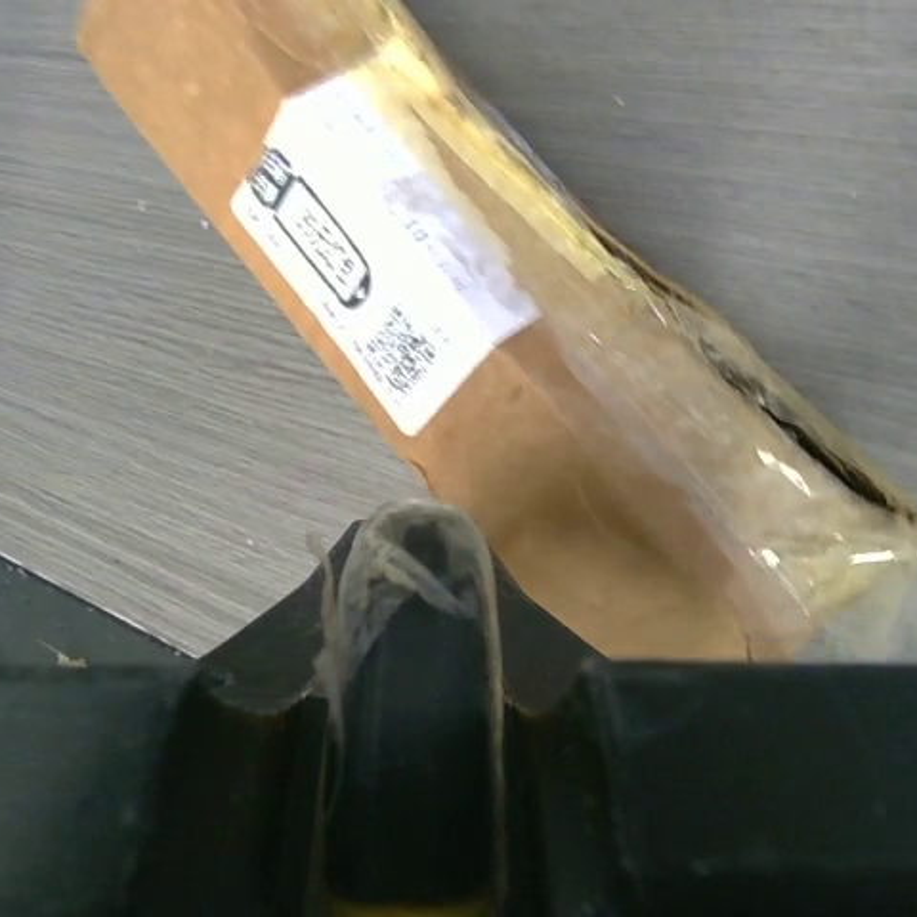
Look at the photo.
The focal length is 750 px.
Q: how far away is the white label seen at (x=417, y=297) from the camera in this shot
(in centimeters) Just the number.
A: 16
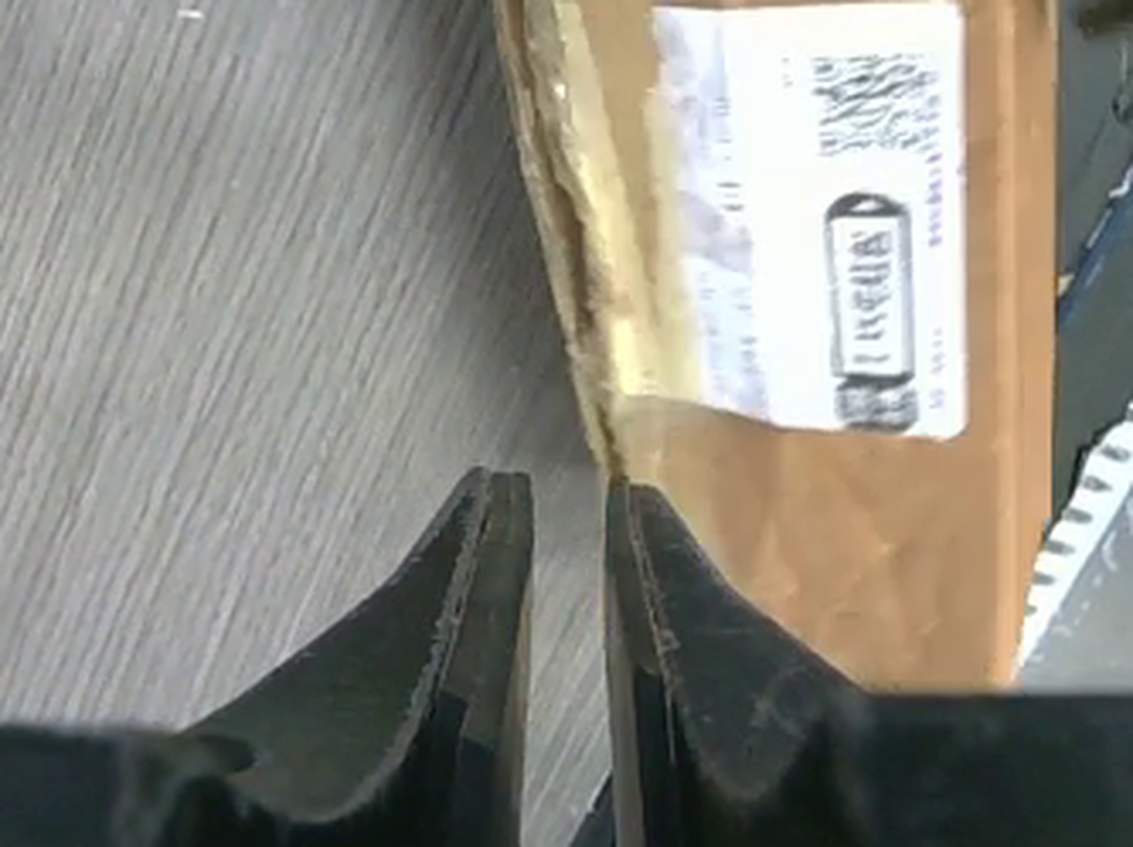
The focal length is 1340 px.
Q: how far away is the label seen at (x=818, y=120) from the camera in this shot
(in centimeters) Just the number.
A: 20
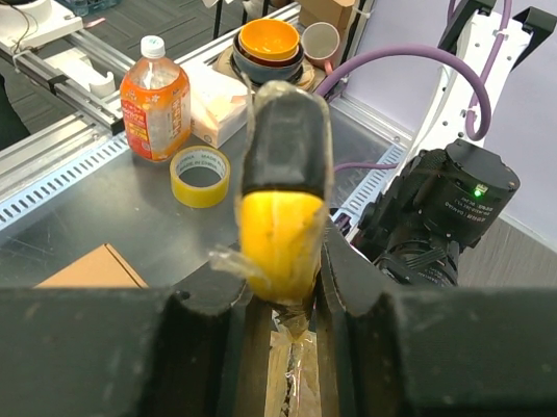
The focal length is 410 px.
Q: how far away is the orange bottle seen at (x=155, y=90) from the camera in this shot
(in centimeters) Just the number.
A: 56
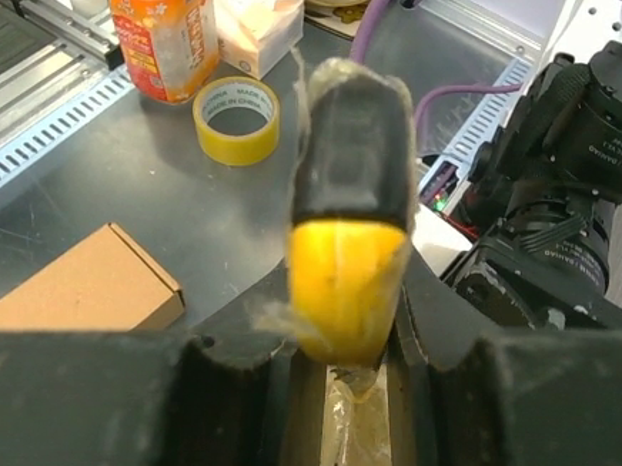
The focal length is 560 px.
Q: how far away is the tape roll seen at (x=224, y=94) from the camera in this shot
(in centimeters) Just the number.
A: 62
